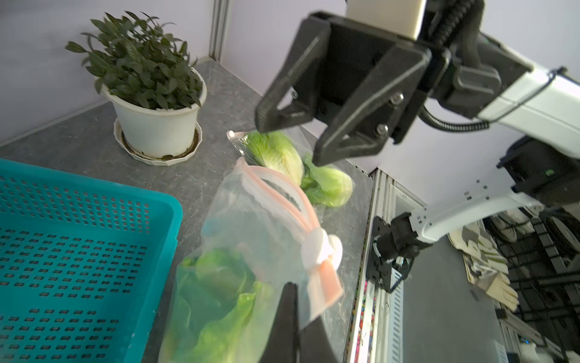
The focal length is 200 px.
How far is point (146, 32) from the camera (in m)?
0.33
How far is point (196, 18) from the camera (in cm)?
59.8
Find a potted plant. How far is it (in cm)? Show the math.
Pixel: (149, 81)
Opposite edges: (113, 103), (189, 53)
Apparent span = √((189 - 113)² + (103 - 53)²) = 91 px
Physical span ≈ 14.6 cm
Distance = focal length · physical span / apparent span = 200 · 14.6 / 91 = 32.1 cm
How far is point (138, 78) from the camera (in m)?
0.33
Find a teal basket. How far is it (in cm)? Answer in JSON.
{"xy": [89, 233], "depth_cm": 33.2}
